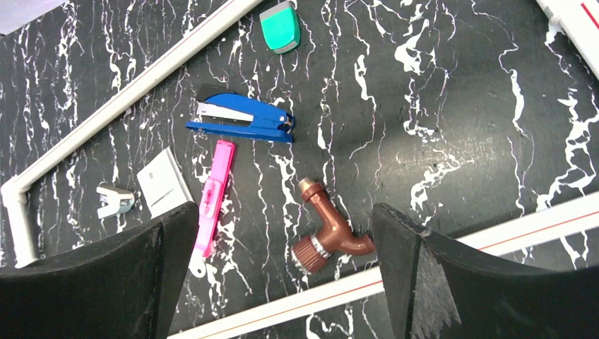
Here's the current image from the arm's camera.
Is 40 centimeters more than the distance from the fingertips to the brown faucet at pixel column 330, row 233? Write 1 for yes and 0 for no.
1
